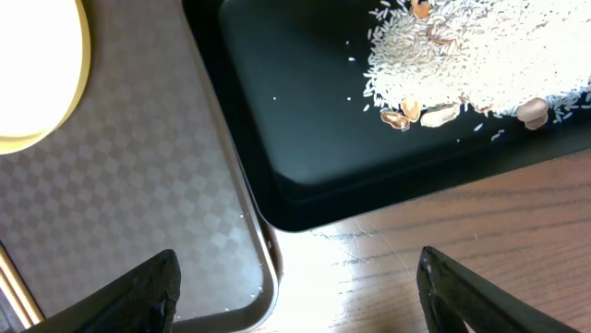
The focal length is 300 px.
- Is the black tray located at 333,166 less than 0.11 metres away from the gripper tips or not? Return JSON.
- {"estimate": false}
